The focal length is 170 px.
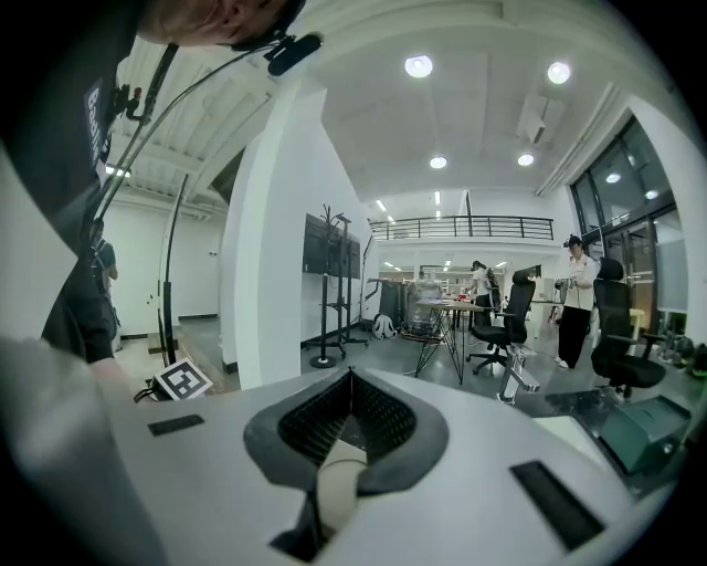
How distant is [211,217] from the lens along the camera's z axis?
2.894 metres

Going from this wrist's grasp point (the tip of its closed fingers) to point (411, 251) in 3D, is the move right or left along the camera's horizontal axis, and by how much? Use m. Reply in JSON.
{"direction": "right", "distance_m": 2.221}

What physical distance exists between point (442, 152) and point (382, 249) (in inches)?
163.45

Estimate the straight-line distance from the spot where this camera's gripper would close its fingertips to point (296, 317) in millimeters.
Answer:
749

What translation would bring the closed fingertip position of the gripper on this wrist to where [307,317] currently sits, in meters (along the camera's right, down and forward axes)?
(-0.623, 0.420, 2.094)

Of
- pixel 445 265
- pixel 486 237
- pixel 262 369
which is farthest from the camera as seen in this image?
pixel 445 265

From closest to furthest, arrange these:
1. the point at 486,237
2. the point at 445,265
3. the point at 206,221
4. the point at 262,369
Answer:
1. the point at 262,369
2. the point at 206,221
3. the point at 486,237
4. the point at 445,265

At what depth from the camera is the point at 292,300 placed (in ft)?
2.509

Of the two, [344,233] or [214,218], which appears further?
[214,218]

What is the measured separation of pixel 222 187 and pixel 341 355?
3057mm

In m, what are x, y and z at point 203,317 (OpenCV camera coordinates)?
(-3.266, 0.754, 2.862)

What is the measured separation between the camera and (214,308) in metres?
3.126

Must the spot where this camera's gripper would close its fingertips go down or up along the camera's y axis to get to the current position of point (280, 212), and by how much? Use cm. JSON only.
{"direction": "up", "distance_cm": 36.2}

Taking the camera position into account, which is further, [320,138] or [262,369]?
[320,138]

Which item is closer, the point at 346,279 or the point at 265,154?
the point at 265,154

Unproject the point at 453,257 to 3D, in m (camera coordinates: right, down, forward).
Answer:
(3.848, -1.012, 5.835)

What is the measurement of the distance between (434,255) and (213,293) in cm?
715.2

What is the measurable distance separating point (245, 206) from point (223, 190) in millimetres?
2375

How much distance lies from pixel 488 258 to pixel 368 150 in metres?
5.719

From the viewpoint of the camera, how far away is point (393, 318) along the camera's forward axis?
3.117 m

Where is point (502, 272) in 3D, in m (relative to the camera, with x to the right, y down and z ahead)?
(5.976, -0.432, 5.402)

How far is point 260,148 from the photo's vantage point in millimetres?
678

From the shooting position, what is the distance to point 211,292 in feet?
9.988

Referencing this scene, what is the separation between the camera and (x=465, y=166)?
15.140 ft

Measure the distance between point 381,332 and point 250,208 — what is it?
2640 millimetres

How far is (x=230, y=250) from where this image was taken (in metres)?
1.241

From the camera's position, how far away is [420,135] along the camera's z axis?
3.881 metres
